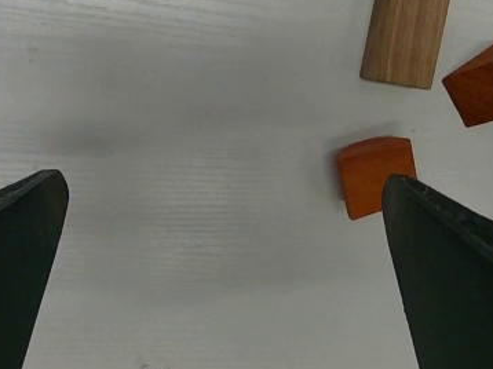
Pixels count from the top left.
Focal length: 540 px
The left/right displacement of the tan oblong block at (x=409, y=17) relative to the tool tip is 78 mm to the right.
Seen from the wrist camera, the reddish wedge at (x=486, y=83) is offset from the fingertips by 119 mm to the right.
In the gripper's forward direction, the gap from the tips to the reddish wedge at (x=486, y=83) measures 93 mm.
